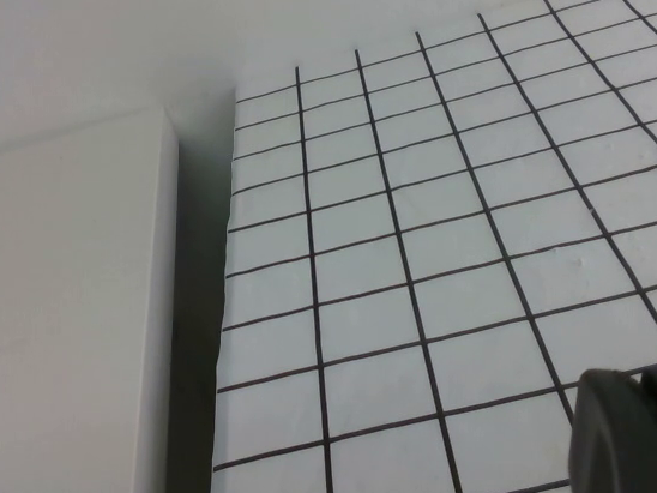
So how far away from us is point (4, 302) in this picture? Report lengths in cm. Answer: 43.5 cm or so.
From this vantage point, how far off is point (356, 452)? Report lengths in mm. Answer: The camera is 296 mm from point (356, 452).
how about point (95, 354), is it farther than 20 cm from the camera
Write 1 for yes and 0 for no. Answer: 1
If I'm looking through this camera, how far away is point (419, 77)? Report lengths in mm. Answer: Approximately 508 mm.
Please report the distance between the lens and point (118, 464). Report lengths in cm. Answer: 32.4 cm, roughly.
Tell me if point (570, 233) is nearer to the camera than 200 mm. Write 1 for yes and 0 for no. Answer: 0
